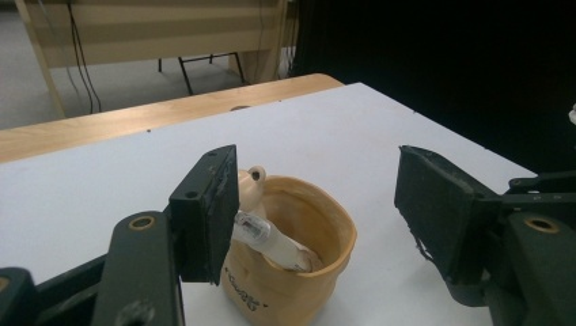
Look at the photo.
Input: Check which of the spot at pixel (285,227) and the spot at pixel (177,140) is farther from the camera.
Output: the spot at pixel (177,140)
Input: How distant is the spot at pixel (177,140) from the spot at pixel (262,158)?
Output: 10.4 cm
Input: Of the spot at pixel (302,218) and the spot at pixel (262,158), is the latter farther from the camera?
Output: yes
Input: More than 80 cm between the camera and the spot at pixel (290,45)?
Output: yes
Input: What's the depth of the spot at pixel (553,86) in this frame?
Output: 73.3 cm
